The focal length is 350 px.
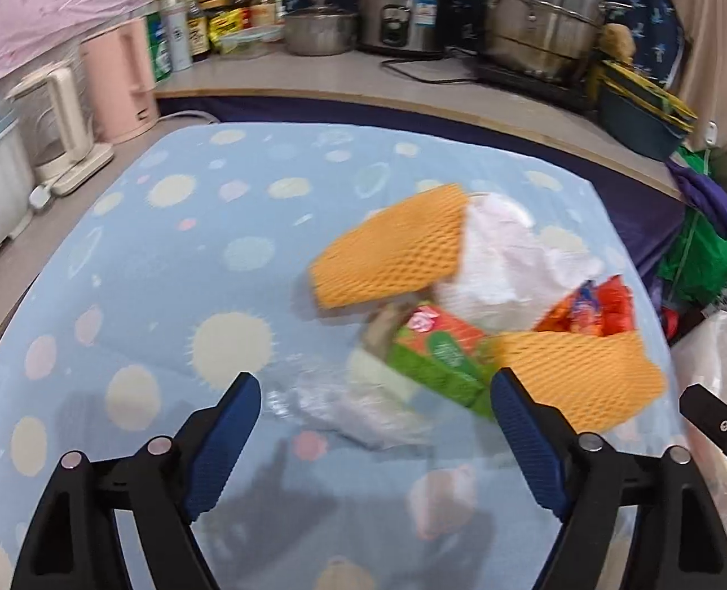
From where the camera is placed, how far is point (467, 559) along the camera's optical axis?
0.502ft

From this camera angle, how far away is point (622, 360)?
0.175 metres

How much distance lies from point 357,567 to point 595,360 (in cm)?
18.5

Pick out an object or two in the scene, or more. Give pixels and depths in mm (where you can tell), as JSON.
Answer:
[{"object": "blue dotted tablecloth", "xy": [147, 261], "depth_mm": 279}, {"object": "green carton", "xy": [440, 358], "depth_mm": 207}, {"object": "crumpled white bag", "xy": [514, 267], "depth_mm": 228}, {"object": "white appliance", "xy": [62, 126]}, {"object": "pink kettle", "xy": [119, 81], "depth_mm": 432}, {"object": "rice cooker", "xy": [406, 8], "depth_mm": 581}]

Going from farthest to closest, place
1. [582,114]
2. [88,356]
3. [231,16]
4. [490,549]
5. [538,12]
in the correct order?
[231,16] > [582,114] > [538,12] > [88,356] > [490,549]

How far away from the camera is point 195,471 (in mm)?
68

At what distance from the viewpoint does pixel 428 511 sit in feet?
0.570

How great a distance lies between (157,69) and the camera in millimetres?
587

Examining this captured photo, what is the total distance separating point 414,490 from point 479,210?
0.191 meters

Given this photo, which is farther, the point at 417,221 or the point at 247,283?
the point at 247,283

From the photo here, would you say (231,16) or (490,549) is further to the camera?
(231,16)

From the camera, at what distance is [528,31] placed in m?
0.480

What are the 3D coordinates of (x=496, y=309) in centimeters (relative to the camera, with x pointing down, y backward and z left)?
(1.0, -21.5, -8.6)

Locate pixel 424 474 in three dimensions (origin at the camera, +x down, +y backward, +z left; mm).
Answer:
(110, -189, -37)

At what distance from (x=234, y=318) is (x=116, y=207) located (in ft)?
0.807

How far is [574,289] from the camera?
206 mm

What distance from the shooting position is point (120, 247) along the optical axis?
0.289m

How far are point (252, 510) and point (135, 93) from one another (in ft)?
2.293
